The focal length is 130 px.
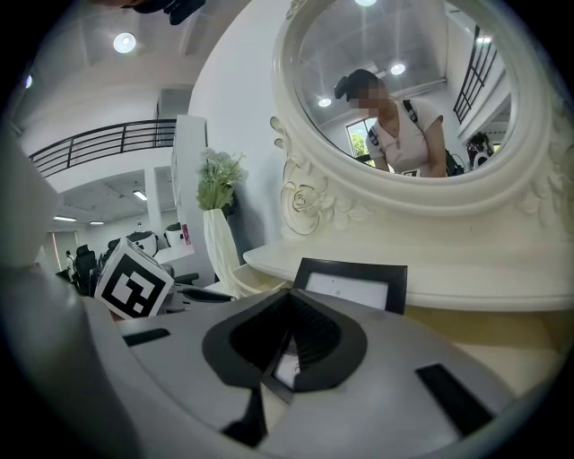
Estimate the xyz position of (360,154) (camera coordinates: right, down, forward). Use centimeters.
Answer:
(12.8, -12.9, 21.1)

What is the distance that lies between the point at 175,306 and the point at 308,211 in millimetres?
266

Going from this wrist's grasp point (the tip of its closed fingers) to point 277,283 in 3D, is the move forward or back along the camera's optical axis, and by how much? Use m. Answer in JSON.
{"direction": "forward", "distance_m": 0.127}

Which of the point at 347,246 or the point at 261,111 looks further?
the point at 261,111

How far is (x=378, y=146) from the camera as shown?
192 mm

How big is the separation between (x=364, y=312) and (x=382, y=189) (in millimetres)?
170

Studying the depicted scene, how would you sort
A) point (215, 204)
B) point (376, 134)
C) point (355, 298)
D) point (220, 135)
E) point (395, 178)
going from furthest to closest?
point (220, 135), point (215, 204), point (376, 134), point (395, 178), point (355, 298)

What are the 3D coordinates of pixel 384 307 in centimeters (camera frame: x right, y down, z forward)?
(7.7, 6.7, 8.7)

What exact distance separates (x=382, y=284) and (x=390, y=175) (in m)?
0.148

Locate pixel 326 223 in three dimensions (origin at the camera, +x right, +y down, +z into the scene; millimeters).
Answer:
(75, -5, 268)

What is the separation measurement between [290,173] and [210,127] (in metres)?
1.058

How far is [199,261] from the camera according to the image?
91.8 centimetres

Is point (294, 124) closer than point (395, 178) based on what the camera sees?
No

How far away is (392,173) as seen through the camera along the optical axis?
157mm

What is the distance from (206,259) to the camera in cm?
95.7

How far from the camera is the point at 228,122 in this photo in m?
0.577

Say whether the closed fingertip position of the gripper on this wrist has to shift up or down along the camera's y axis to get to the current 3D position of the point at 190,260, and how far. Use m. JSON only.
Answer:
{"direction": "down", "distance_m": 0.206}

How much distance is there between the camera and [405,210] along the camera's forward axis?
0.154 meters

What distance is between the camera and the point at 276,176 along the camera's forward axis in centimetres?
40.3

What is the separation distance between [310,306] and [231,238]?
0.991 ft

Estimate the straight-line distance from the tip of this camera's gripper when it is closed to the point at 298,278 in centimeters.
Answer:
4.9

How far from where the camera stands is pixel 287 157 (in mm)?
300

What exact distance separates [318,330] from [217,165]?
354 millimetres

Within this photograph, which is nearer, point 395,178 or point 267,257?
point 395,178

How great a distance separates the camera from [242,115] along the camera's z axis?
456 mm

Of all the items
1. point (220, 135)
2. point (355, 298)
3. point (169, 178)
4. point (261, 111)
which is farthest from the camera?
point (169, 178)

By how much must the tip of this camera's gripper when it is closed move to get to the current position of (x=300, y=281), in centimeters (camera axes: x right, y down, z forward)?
(1.9, 1.0, 4.2)
